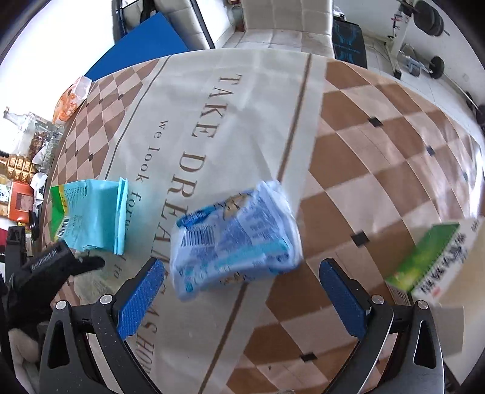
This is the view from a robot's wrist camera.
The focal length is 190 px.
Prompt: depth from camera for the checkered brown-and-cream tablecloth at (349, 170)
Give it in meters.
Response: 0.142 metres

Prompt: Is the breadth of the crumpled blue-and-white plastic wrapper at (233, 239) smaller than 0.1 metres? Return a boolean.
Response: True

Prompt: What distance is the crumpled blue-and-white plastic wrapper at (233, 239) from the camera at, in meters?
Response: 0.127 metres

